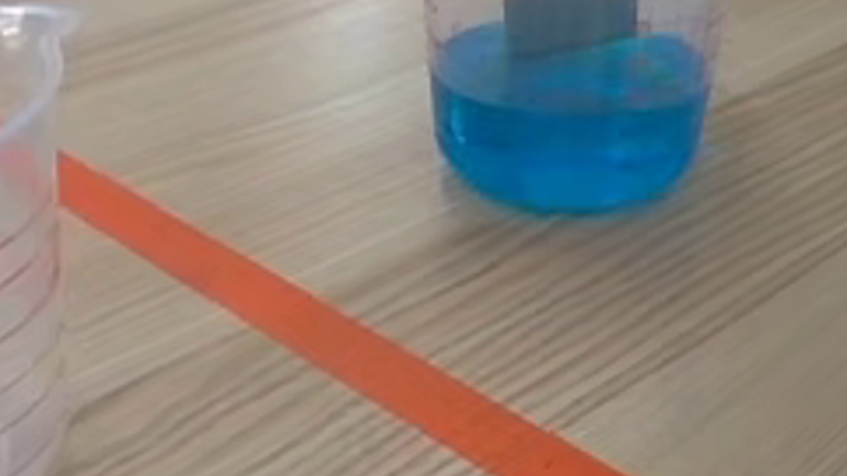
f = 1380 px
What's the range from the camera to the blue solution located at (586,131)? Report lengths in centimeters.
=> Approximately 36.6 centimeters.
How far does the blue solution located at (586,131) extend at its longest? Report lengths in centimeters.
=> Approximately 7.2 centimeters.
